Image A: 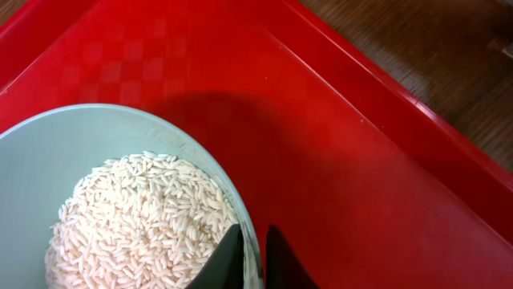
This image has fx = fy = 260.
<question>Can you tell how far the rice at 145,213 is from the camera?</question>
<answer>about 12.0 cm</answer>
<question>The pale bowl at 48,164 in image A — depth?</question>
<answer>about 11.2 cm</answer>
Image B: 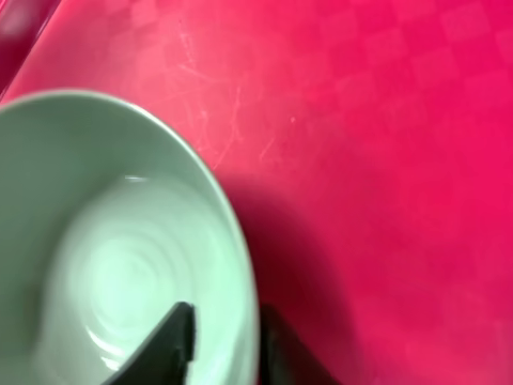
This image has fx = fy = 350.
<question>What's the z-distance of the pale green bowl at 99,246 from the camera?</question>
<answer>about 12.5 cm</answer>
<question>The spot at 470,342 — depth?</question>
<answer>about 11.0 cm</answer>
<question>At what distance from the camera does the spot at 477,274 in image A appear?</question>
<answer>about 11.2 cm</answer>
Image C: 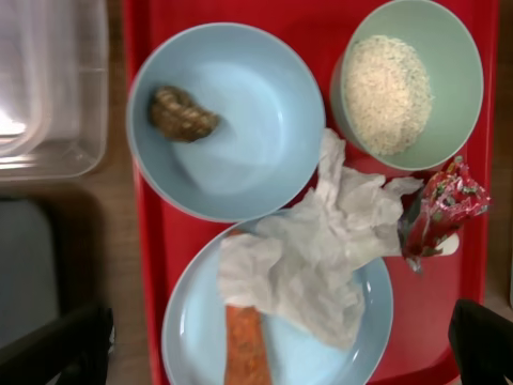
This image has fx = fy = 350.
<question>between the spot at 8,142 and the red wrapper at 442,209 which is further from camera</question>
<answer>the red wrapper at 442,209</answer>
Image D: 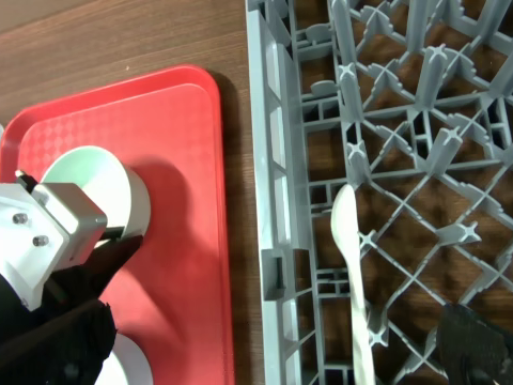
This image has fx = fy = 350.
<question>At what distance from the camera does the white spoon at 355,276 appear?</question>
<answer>about 23.7 cm</answer>
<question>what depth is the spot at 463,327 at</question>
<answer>about 8.1 cm</answer>
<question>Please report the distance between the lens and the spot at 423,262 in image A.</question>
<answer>about 11.4 cm</answer>
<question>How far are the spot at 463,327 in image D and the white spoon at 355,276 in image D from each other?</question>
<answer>about 16.0 cm</answer>
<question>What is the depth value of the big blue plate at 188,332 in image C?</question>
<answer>about 26.8 cm</answer>
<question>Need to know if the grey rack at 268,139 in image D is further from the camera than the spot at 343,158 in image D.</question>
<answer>nope</answer>
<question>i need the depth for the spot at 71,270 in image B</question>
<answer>about 12.5 cm</answer>
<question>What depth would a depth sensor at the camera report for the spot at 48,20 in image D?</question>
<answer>about 47.0 cm</answer>
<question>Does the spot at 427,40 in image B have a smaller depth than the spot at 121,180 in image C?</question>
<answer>yep</answer>
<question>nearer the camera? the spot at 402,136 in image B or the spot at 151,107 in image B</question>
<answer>the spot at 402,136 in image B</answer>
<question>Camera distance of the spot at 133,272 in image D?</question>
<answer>about 35.4 cm</answer>
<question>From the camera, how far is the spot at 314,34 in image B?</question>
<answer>about 13.4 cm</answer>
